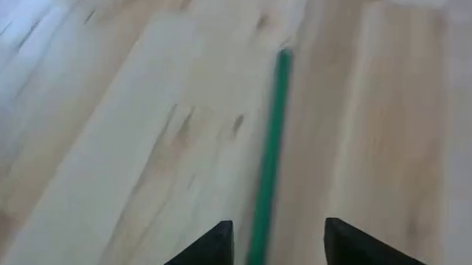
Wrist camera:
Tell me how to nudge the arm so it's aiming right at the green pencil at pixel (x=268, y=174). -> left by 0.0cm, up by 0.4cm
